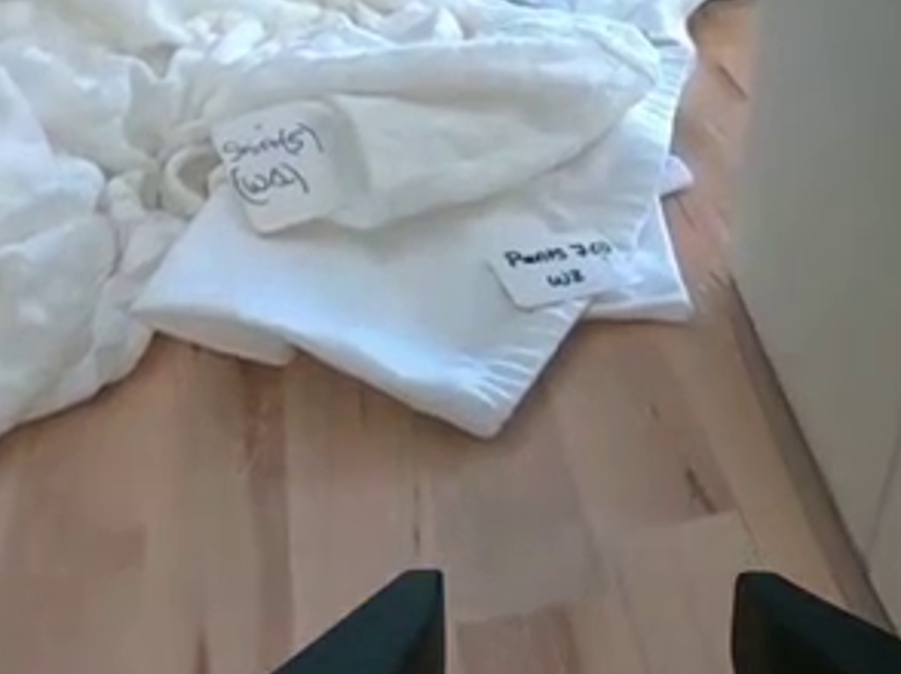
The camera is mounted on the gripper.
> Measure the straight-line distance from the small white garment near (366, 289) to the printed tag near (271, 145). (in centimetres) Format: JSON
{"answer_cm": 6.7}
